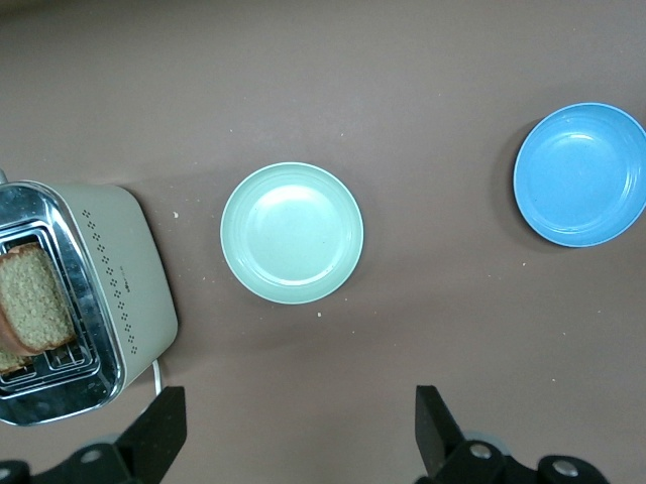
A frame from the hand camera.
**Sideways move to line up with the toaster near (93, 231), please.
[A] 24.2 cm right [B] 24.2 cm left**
B

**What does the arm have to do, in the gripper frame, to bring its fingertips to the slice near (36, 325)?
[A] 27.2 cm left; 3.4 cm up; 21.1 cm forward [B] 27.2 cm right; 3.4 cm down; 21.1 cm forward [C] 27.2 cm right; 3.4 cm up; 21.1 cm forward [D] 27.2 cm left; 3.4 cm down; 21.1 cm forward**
D

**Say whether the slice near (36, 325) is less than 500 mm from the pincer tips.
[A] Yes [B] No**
A

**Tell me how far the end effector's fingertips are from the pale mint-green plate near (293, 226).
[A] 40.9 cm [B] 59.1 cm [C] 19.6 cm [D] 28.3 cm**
A

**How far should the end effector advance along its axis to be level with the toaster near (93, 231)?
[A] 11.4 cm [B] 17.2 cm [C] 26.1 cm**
C

